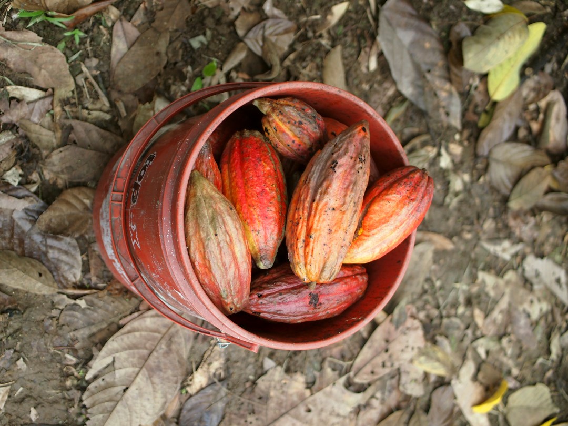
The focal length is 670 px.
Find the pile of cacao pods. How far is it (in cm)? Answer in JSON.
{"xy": [307, 223], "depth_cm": 68.6}
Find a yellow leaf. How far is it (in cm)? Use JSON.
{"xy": [513, 65], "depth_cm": 104.2}
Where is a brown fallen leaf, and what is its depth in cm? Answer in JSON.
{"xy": [392, 355], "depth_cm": 102.6}
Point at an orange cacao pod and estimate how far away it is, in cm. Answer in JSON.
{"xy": [327, 205], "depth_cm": 67.8}
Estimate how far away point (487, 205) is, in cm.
109.6
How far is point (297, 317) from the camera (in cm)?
72.9
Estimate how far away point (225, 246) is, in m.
0.664
